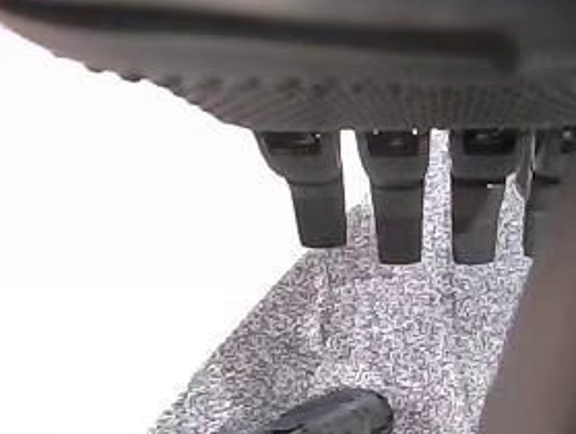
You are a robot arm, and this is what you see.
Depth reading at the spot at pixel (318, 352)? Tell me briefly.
62.4 centimeters from the camera.
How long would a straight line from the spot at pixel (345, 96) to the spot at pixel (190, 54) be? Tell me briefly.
Approximately 1.8 centimeters.
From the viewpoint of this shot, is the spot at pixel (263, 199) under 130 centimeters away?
Yes.
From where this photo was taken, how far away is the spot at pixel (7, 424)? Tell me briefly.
It's roughly 61.7 centimeters from the lens.
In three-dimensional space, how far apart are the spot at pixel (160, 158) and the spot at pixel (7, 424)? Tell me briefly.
I'd say 28.7 centimeters.
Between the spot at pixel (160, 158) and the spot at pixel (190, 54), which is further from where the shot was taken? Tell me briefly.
It's the spot at pixel (160, 158).
